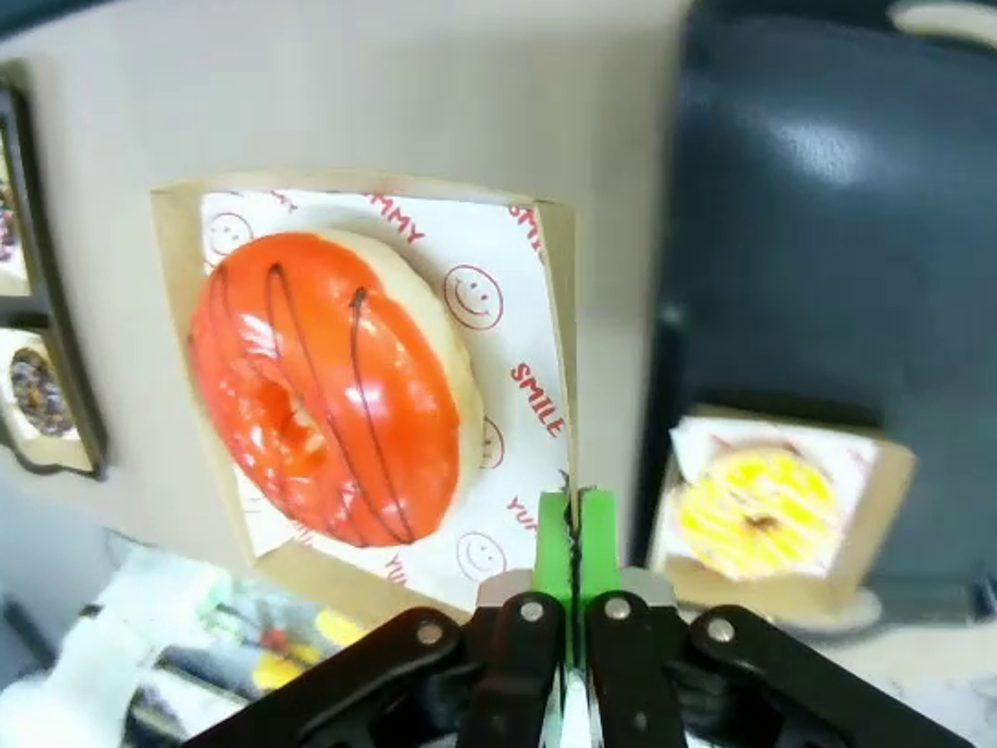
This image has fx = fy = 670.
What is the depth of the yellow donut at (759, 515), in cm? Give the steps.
True size ≈ 9.2 cm
Opposite edges: (680, 526), (836, 498)
Apparent size = √((836 - 680)² + (526 - 498)²) = 158 px
Distance = focal length · true size / apparent size = 670 · 9.2 / 158 = 39.0 cm
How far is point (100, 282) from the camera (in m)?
0.433
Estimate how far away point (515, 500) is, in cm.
16.4
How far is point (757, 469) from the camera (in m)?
0.346
